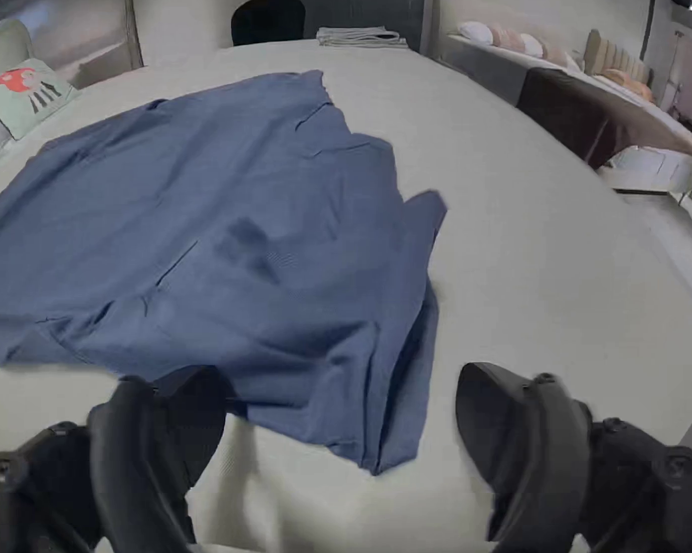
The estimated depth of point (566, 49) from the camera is 1797 mm.
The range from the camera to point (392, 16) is 1864 mm.
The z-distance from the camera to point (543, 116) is 1095 mm.
